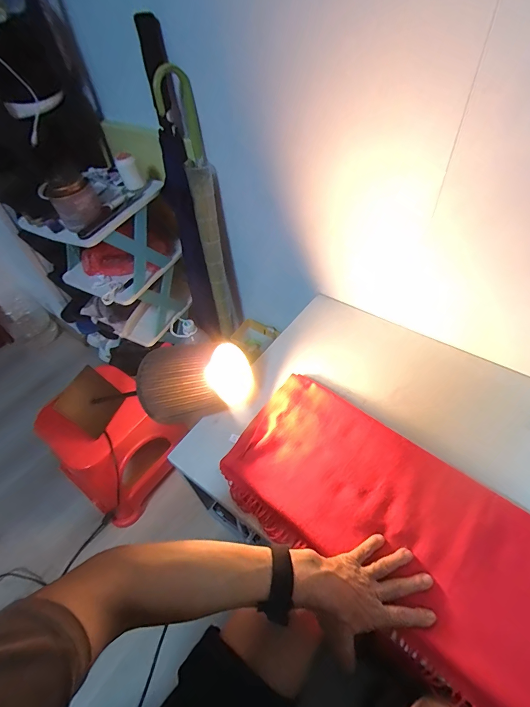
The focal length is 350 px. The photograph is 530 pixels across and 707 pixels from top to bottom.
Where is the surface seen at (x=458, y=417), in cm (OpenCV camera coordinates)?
(33.8, 11.3, 61.7)

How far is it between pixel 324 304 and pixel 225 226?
322mm

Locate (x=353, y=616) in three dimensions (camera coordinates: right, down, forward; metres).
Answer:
(0.096, 0.284, 0.381)

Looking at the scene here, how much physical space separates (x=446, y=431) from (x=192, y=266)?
69.3cm

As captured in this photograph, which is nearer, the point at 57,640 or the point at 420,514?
the point at 57,640

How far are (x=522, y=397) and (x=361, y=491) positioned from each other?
1.065 feet

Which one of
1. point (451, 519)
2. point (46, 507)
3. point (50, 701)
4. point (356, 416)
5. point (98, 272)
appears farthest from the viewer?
point (46, 507)

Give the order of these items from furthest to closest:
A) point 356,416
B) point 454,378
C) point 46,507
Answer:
point 46,507 → point 454,378 → point 356,416

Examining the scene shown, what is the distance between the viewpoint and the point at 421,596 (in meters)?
0.441

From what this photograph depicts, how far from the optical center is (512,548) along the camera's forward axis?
0.449 m

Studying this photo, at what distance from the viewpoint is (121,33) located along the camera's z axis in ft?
2.595

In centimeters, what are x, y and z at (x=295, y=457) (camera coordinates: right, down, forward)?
(4.9, 16.6, 56.4)

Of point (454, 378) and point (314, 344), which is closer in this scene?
point (454, 378)

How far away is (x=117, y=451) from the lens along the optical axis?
0.803 m

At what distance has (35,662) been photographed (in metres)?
0.228

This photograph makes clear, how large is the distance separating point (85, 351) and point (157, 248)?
0.596 meters

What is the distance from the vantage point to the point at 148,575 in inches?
12.37

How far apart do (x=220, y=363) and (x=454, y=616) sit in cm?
44.3

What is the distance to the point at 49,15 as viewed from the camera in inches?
24.81

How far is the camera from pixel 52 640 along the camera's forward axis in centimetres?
24.3

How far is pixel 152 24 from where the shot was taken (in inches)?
23.63

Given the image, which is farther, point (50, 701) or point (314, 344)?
point (314, 344)

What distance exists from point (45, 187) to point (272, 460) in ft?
2.266
